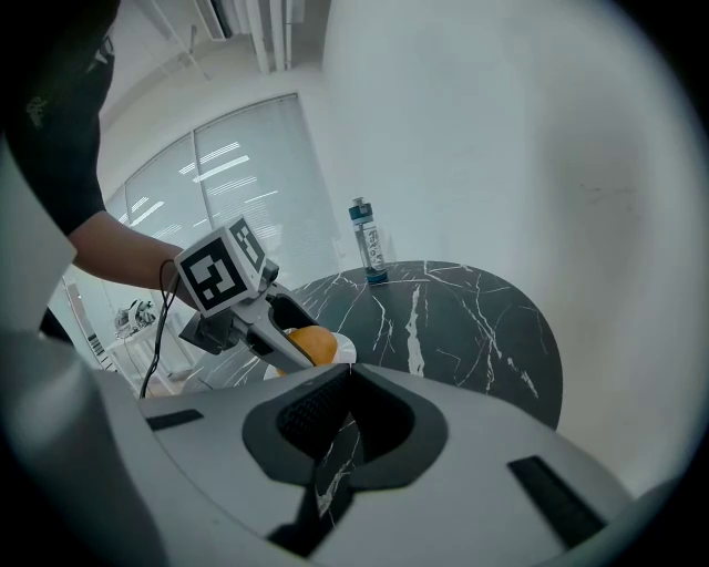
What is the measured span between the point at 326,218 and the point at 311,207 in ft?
0.519

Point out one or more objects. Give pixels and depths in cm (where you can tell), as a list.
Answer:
- clear water bottle [369,244]
- food [312,343]: 20.4 cm
- plate [346,350]: 25.6 cm

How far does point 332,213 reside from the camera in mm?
1400

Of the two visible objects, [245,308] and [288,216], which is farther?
[288,216]

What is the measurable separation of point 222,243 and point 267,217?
4.725 feet

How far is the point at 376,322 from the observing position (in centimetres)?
31.6

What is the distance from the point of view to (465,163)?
0.382 meters

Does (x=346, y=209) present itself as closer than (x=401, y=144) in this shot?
No

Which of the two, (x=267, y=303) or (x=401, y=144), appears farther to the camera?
(x=401, y=144)

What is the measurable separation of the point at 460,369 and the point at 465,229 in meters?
0.483

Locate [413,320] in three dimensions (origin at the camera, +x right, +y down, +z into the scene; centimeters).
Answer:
(10.7, 7.2, 28.9)

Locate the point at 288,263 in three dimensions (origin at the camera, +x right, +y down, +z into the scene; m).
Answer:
(-0.596, -0.161, 1.442)

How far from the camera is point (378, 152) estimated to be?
0.795m

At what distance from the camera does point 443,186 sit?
19.91 inches

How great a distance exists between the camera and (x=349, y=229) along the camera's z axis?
1382 mm

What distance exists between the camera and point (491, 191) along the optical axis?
34.3 centimetres

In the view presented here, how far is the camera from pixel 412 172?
0.624 m

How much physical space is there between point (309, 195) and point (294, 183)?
0.174m
